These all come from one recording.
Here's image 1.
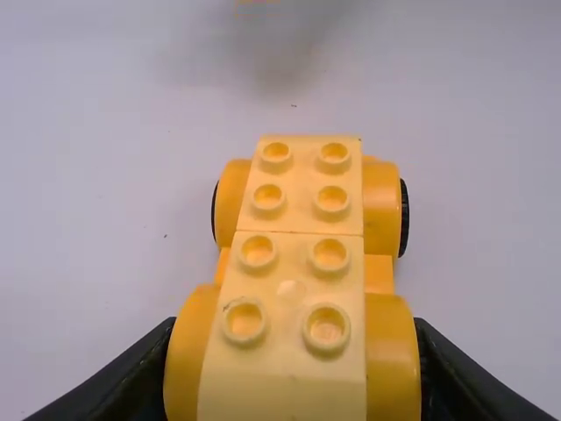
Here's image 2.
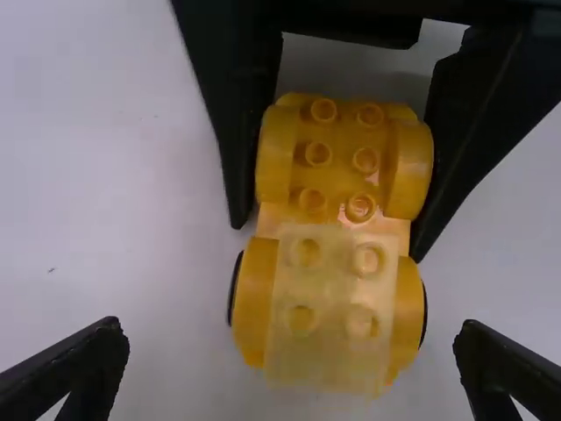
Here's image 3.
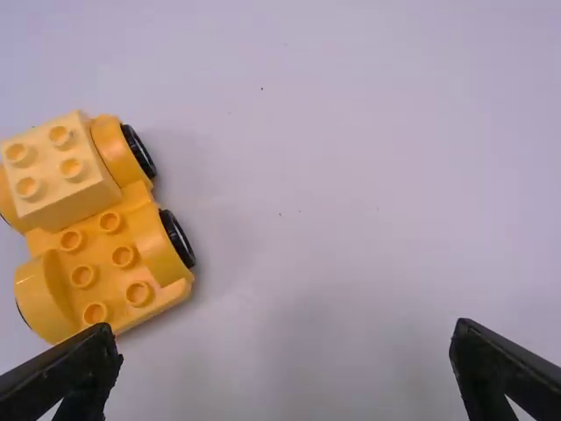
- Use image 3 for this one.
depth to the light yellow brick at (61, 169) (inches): 4.9
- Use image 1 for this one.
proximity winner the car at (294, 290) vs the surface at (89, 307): car at (294, 290)
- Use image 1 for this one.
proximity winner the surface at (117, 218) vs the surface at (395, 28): surface at (117, 218)
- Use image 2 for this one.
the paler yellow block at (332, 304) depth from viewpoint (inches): 3.8
